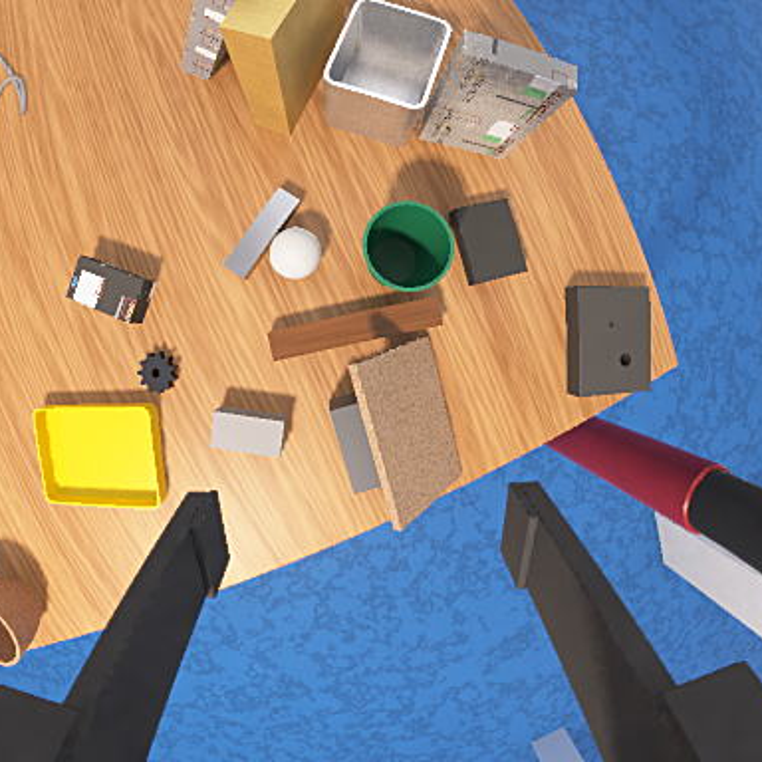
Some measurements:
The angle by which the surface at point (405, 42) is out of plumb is 0°.
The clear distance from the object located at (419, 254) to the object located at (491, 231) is 1.4 inches.
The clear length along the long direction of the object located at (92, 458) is 5.0 inches.
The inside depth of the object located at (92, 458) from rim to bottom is 0.8 inches.
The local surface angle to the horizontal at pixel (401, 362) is 46°.
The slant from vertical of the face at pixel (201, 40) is 0°.
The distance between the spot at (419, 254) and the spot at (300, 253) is 4.0 inches.
